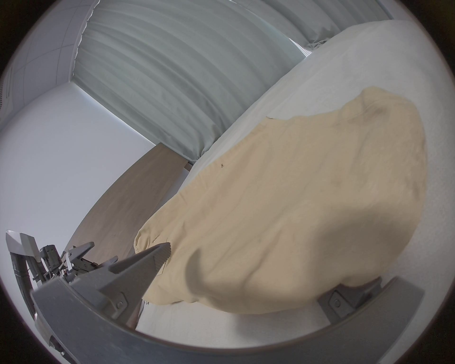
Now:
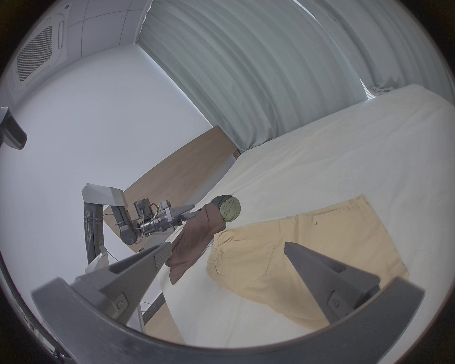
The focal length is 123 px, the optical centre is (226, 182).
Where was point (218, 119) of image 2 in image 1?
[159, 135]
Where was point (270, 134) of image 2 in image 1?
[216, 131]
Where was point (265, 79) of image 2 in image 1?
[192, 75]
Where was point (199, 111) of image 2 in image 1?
[138, 133]
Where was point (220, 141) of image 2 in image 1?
[166, 158]
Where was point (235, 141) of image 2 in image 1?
[183, 154]
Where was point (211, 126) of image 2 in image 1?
[154, 145]
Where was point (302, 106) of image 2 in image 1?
[239, 89]
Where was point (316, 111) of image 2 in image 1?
[255, 88]
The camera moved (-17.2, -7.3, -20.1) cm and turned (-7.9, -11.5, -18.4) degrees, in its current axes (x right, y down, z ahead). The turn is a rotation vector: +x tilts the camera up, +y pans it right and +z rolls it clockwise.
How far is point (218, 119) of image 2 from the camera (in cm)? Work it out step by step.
Same point in image 1: (159, 135)
Lens distortion: too large to triangulate
Depth by eye ≈ 138.0 cm
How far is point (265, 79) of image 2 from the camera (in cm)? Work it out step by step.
Same point in image 1: (192, 75)
Lens distortion: too large to triangulate
Depth by eye ≈ 85.1 cm
